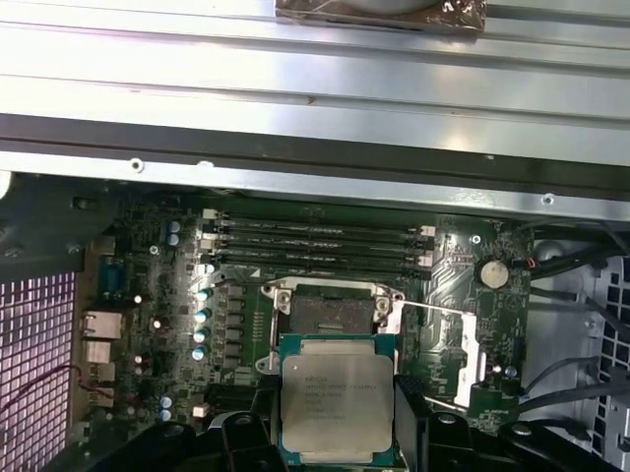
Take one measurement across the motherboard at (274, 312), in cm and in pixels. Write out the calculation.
True span ≈ 30.6 cm
Endpoints: (84, 315), (526, 309)
Span in the image = sqrt((526 - 84)^2 + (315 - 309)^2) = 442 px
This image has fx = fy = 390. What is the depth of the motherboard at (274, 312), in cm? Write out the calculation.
Distance = focal length * true span / span in the image = 390 * 30.6 / 442 = 27.0 cm
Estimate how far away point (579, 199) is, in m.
0.13
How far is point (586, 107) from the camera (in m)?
0.30
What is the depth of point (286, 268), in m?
0.28
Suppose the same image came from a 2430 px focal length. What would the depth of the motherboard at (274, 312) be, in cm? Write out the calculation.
Distance = focal length * true span / span in the image = 2430 * 30.6 / 442 = 168.2 cm
